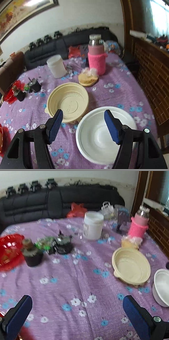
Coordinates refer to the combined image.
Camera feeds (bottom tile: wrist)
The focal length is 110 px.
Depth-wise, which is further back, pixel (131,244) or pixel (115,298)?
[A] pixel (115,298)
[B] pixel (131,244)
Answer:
[B]
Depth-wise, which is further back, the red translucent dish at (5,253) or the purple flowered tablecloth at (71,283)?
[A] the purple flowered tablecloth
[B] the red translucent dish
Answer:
[B]
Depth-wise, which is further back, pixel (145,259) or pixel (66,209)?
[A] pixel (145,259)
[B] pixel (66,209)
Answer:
[B]
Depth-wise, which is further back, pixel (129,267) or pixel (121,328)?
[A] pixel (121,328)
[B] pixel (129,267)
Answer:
[B]
